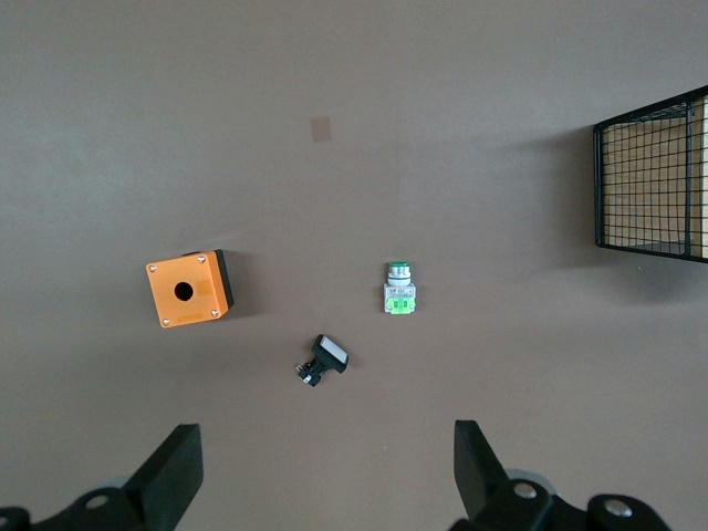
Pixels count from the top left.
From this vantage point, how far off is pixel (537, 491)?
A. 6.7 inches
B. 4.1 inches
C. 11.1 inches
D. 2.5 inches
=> B
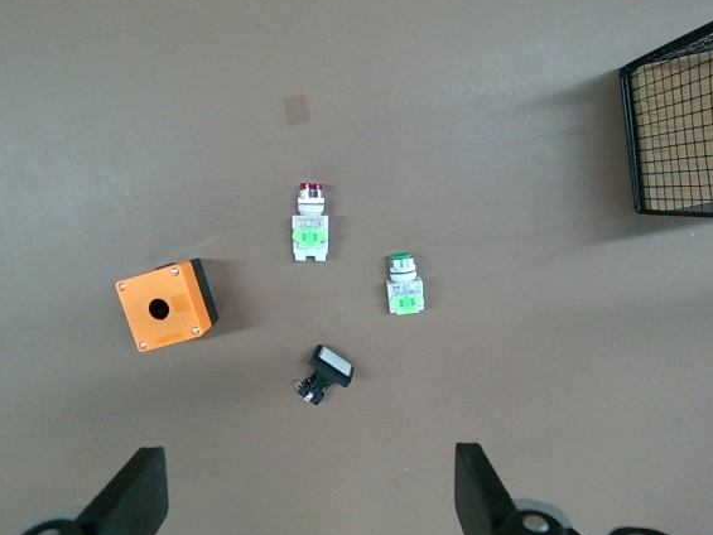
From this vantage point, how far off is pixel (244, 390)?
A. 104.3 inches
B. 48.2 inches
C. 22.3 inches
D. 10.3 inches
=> C
